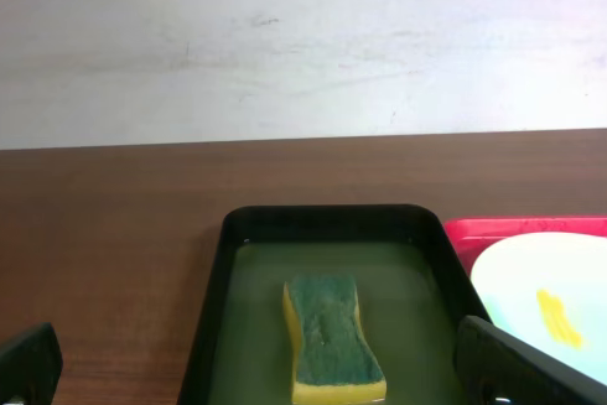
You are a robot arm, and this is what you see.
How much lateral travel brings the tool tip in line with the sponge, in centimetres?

4.7 centimeters right

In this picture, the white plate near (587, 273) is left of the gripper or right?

right

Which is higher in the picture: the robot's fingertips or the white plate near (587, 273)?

the white plate near (587, 273)

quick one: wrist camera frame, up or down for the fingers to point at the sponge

down

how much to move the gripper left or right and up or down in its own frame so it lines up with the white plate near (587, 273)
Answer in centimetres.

27.0 centimeters right and 12.7 centimeters down

